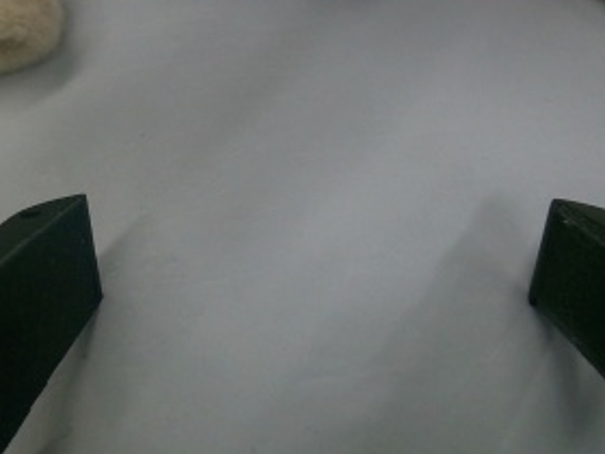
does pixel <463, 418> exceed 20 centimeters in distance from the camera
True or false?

false

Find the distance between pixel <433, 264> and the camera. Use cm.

10.3 centimeters

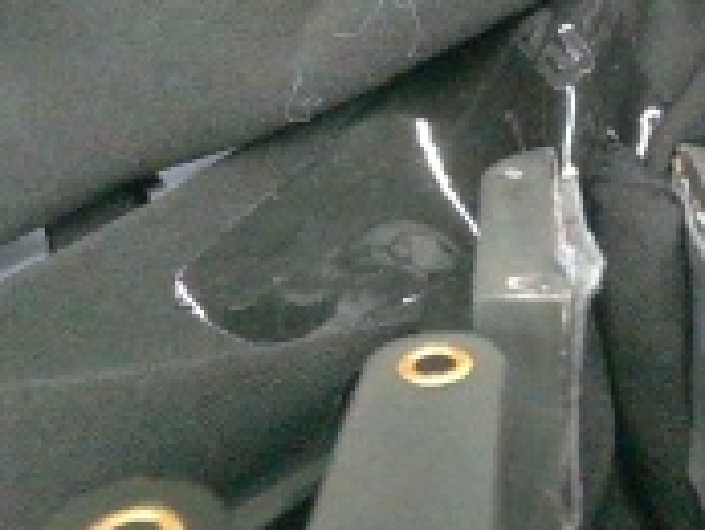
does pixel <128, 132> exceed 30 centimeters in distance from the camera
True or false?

false

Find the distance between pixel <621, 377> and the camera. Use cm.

9.0 centimeters

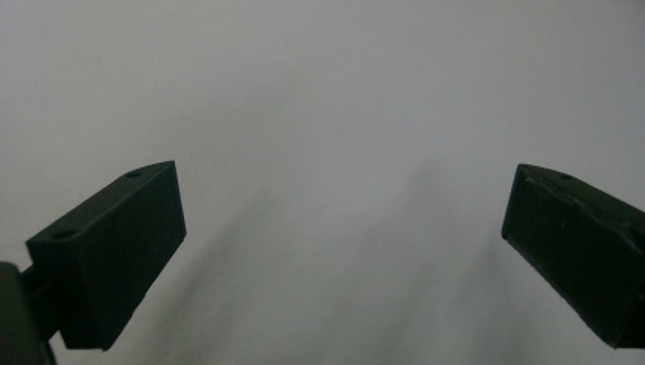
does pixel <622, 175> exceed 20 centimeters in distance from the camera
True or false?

false

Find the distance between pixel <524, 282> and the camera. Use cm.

11.5 centimeters

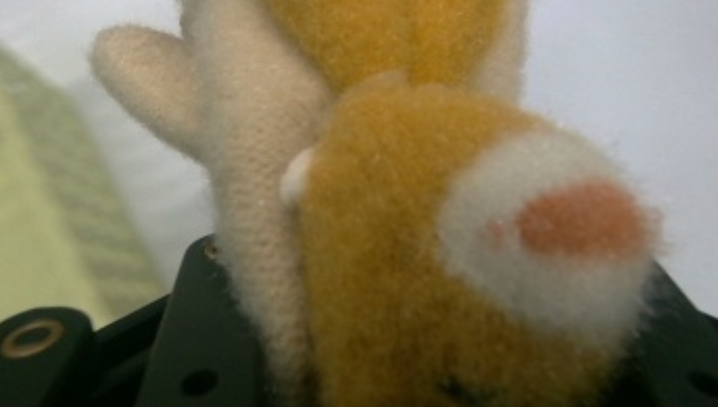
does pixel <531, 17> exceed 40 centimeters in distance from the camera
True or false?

false

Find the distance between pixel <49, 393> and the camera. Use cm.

5.6 centimeters

